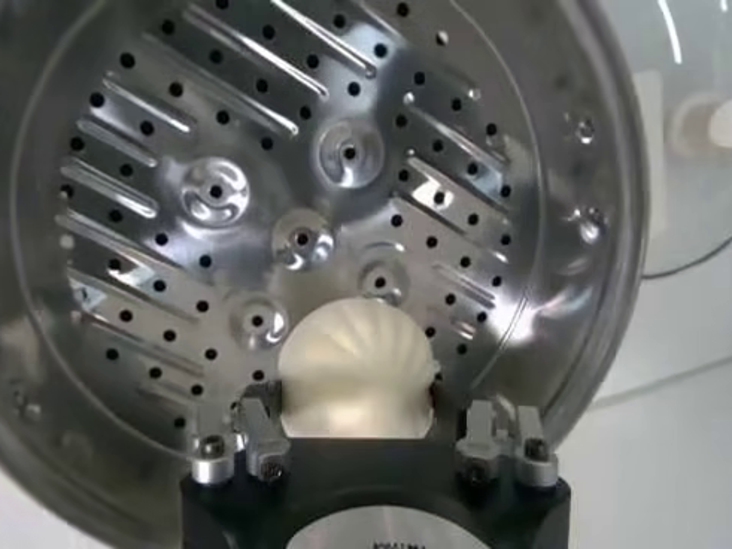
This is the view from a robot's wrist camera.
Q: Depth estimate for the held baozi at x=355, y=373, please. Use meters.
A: 0.217
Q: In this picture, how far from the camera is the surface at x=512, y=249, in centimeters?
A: 28.9
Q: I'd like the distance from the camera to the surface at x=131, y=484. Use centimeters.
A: 21.7
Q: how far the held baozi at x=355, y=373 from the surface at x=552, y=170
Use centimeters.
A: 15.3
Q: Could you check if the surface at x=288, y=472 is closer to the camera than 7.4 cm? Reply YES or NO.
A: NO.
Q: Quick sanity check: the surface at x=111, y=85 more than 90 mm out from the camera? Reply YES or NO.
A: YES.
